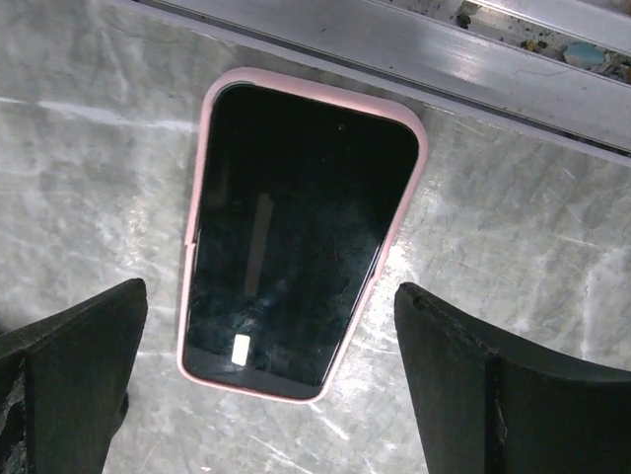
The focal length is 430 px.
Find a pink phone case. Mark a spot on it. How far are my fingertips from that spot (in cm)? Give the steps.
Where the fingertips would meet: at (270, 289), depth ≈ 14.9 cm
Pink phone case: at (294, 228), depth ≈ 16.7 cm
Forward = object depth - fingertip depth = 16.7 - 14.9 = 1.8 cm
Right of the fingertips ≈ 0.9 cm
Down from the fingertips ≈ -2.1 cm
Total distance = sqrt(forward^2 + right^2 + down^2) = sqrt(1.8^2 + 0.9^2 + (-2.1)^2) = 2.9 cm
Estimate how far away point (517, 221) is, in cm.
16.6
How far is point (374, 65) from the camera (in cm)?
14.3
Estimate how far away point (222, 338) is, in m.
0.198
